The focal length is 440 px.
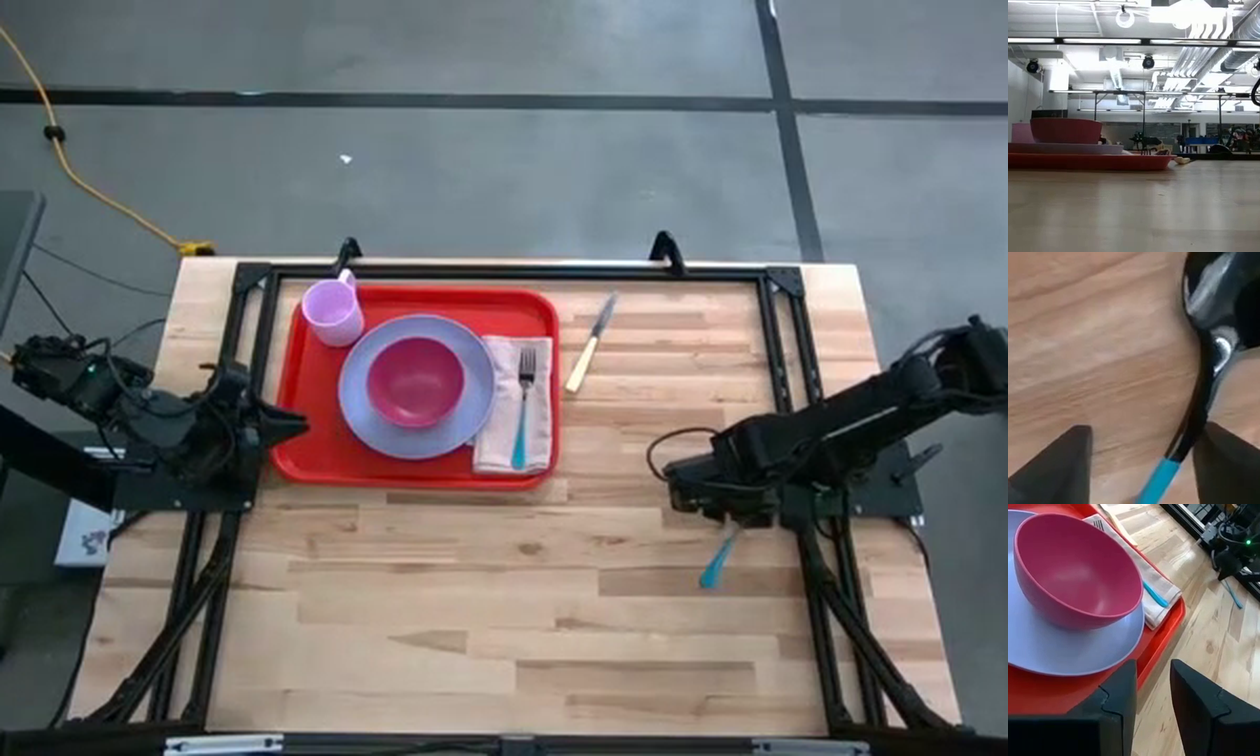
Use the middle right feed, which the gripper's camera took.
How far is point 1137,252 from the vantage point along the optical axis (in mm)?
80

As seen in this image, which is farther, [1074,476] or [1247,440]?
[1247,440]

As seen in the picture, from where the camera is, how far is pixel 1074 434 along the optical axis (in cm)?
9.3

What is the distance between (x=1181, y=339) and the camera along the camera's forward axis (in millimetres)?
92

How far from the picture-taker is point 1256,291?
0.089m

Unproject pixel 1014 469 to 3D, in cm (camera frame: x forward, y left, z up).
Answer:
(9.7, 2.7, -2.1)

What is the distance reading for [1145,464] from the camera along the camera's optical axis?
106 mm

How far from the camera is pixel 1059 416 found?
9.3 cm

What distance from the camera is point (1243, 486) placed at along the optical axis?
76 mm

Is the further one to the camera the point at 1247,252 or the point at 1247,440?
the point at 1247,440

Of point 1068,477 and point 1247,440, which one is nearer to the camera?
point 1068,477

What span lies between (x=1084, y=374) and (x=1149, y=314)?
1.8 cm

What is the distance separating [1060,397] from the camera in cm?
9.0

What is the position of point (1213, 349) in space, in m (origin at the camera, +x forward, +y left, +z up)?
(0.094, -0.017, 0.006)

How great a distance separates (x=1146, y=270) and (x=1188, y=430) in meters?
0.041

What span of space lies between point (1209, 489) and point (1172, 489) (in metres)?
0.025

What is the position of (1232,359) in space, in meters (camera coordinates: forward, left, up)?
(0.096, -0.021, 0.004)

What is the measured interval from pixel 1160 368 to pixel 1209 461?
2.2 centimetres

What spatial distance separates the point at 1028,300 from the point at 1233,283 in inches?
1.58

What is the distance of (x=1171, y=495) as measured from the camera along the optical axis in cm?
11.6

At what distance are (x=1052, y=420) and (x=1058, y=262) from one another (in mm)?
34
